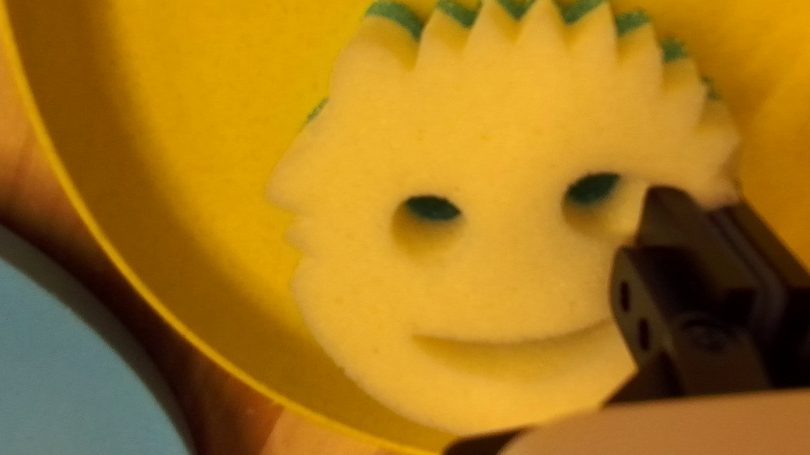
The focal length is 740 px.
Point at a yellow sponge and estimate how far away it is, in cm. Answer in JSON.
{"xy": [480, 272], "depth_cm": 16.1}
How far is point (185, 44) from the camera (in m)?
0.175
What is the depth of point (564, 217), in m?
0.155
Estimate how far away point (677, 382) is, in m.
0.105
